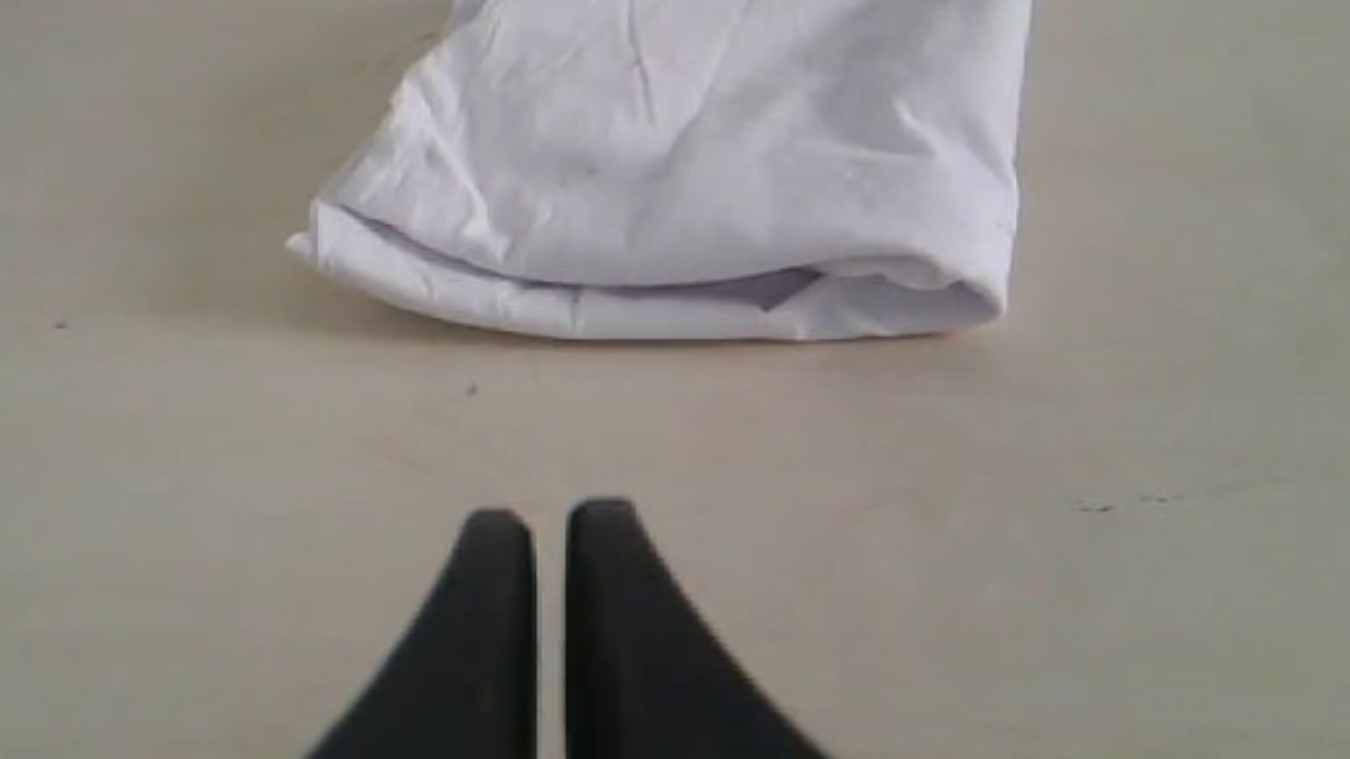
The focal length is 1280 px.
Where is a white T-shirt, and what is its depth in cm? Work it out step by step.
Location: (715, 103)
Opposite edges: (401, 76), (1022, 83)
Apparent span = sqrt((1022 - 401)^2 + (83 - 76)^2) = 621 px
Real span ≈ 21.1 cm
Distance from the camera = focal length * real span / apparent span = 1280 * 21.1 / 621 = 43.5 cm
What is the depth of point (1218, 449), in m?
0.329
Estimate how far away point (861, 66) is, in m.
0.421
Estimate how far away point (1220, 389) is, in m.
0.345
